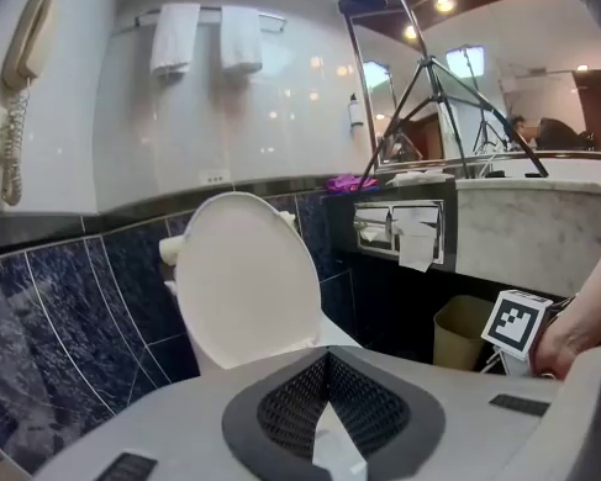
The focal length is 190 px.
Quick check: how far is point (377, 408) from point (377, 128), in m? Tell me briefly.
Roughly 1.119 metres in a straight line.
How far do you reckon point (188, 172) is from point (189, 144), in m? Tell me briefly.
Straight line: 0.092 metres.
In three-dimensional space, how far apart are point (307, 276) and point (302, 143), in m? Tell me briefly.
About 0.540 metres, straight-line.
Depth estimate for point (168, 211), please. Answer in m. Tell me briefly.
Close to 0.546 metres.
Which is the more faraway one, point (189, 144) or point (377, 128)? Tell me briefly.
The more distant is point (377, 128).
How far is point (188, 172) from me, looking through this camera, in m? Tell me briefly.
Estimated at 0.561 metres.
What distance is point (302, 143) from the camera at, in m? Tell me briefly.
Around 0.723 metres.
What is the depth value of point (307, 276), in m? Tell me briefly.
Somewhere near 0.512 metres.
